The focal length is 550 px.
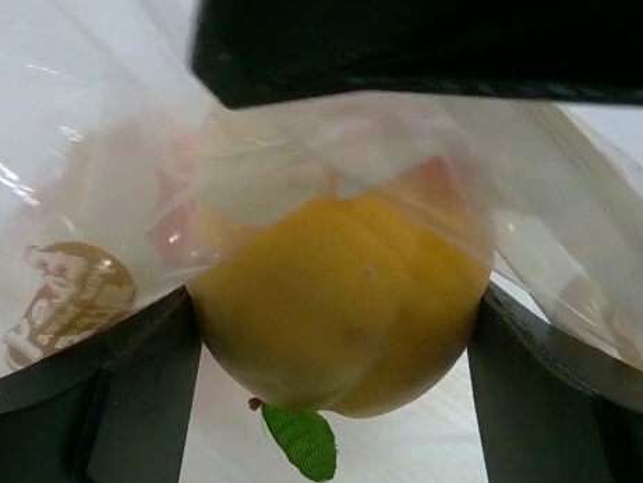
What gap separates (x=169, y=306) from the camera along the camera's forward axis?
0.401ft

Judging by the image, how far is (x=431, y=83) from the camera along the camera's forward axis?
73 mm

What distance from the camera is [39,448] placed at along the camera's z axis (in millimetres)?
67

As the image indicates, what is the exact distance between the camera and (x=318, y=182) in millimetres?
114

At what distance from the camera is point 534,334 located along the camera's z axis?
102mm

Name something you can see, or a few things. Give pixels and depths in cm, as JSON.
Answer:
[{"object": "bag", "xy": [2, 182], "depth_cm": 23.7}, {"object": "peach", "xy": [336, 307], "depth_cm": 11.3}]

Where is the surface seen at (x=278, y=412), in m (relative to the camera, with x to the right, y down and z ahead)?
(-0.011, 0.043, 0.138)

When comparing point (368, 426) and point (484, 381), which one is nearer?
point (484, 381)

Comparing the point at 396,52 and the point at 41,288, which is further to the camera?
the point at 41,288

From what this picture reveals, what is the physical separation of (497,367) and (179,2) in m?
0.250

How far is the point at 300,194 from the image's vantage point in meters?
0.114

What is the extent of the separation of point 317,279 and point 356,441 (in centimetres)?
14.3

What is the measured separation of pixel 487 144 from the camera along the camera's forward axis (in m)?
0.205

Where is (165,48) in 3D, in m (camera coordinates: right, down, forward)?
(-0.078, -0.097, 0.271)

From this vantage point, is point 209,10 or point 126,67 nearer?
point 209,10

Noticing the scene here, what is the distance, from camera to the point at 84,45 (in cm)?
26.3

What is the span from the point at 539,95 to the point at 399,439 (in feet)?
0.646

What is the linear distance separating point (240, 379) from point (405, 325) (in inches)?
1.63
